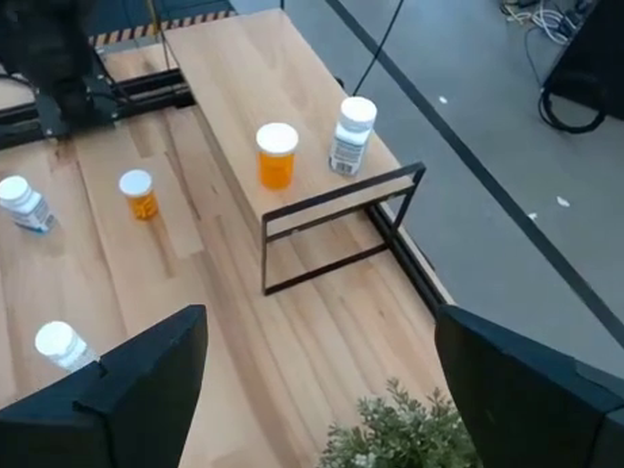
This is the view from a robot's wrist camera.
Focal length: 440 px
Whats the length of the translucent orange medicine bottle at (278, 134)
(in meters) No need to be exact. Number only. 0.07
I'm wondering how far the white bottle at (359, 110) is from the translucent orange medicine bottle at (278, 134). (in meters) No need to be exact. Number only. 0.09
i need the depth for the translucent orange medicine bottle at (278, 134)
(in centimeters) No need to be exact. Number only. 48
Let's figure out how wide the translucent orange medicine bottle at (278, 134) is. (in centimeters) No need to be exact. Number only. 4
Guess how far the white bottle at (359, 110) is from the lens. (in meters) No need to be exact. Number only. 0.47
